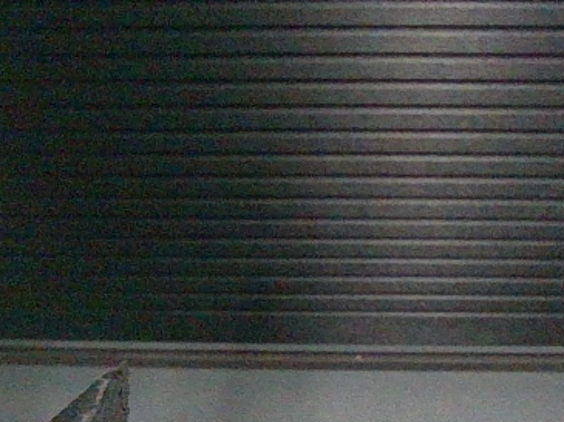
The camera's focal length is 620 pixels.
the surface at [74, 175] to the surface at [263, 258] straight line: 7.6 in
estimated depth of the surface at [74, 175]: 23.5 in
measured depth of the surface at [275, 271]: 24.3 in
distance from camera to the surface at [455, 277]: 24.0 in
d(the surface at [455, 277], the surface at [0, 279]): 18.1 in
